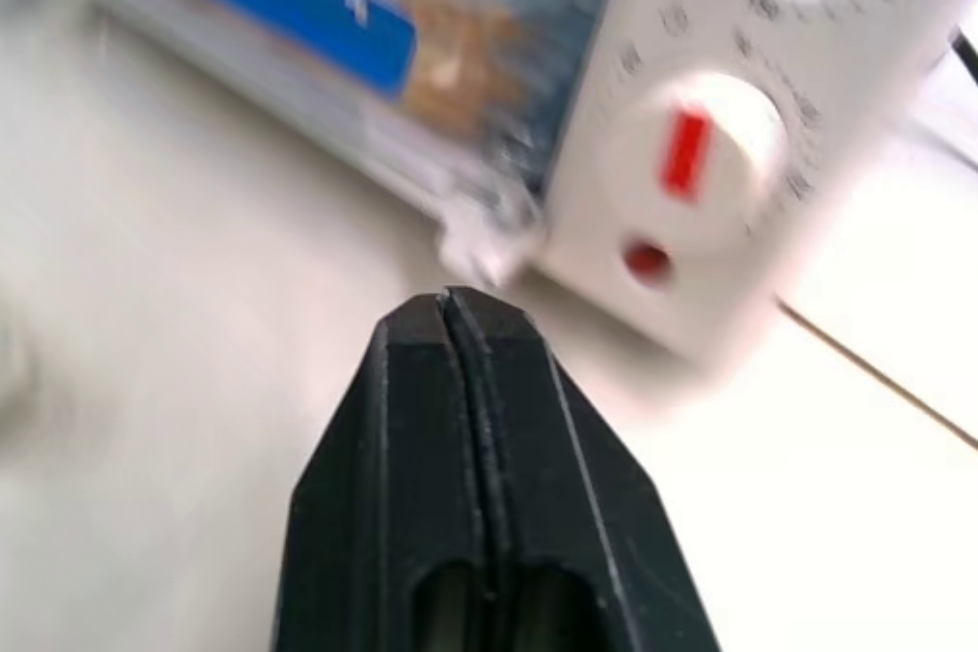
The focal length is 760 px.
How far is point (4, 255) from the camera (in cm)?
22.7
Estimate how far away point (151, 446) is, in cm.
18.9
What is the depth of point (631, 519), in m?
0.061
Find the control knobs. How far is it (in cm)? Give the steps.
Pixel: (703, 149)
Opposite edges: (600, 163), (786, 163)
Size in pixels = 786 − 600 = 186 px
Real size ≈ 4.1 cm
Distance from the camera = focal length × real size ÷ size in pixels = 760 × 4.1 ÷ 186 = 16.8 cm
